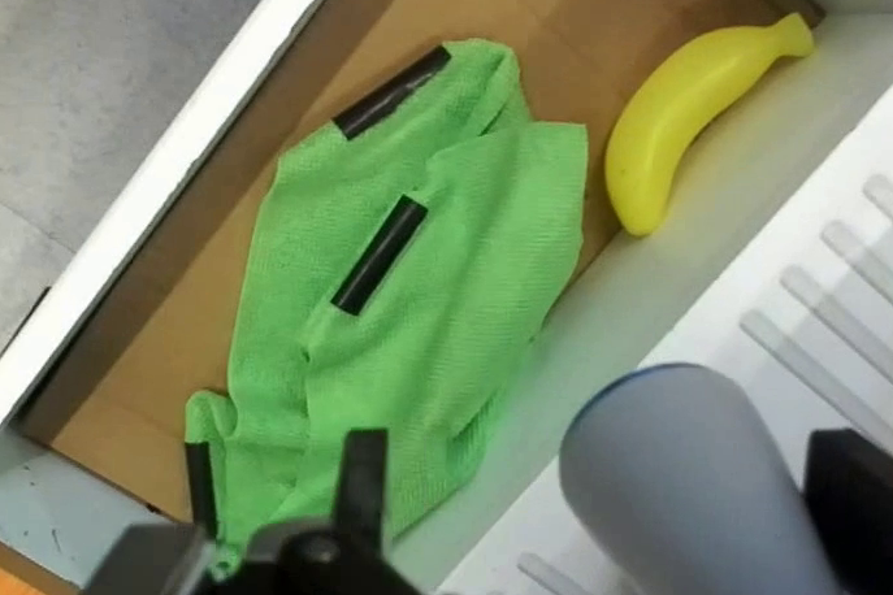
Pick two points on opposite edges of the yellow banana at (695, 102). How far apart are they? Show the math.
Actual size ~ 8.5 cm
Endpoints: (609, 201), (764, 24)
Size in pixels = sqrt((764 - 609)**2 + (201 - 24)**2) = 235 px
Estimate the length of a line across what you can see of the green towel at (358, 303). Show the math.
Actual size ~ 11.3 cm
Endpoints: (249, 250), (514, 379)
Size in pixels = sqrt((514 - 249)**2 + (379 - 250)**2) = 295 px
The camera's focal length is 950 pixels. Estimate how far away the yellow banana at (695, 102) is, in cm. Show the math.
Depth = focal length * actual size / size in pixels = 950 * 8.5 / 235 = 34.4 cm
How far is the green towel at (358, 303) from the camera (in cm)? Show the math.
Depth = focal length * actual size / size in pixels = 950 * 11.3 / 295 = 36.4 cm
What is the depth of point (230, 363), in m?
0.379
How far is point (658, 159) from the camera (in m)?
0.361
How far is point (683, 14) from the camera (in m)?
0.365
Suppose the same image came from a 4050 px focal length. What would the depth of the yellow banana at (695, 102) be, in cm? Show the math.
Depth = focal length * actual size / size in pixels = 4050 * 8.5 / 235 = 146.5 cm
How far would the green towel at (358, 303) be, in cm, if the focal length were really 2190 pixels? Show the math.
Depth = focal length * actual size / size in pixels = 2190 * 11.3 / 295 = 83.9 cm
